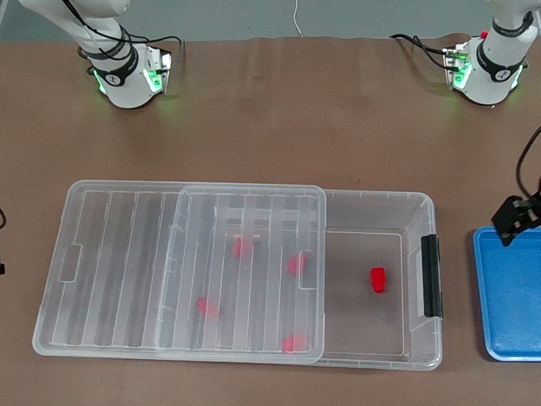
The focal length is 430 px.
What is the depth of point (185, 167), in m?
1.23
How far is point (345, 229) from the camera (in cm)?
115.6
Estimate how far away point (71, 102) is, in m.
1.32
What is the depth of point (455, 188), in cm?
119.1
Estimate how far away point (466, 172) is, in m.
1.21
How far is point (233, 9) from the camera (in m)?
2.56
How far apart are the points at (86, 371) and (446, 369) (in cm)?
87.3
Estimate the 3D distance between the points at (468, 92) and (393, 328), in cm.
75.0
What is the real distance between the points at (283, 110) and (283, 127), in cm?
5.6
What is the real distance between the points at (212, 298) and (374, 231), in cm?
48.1
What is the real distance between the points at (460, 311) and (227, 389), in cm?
60.3
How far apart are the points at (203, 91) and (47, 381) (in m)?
0.91
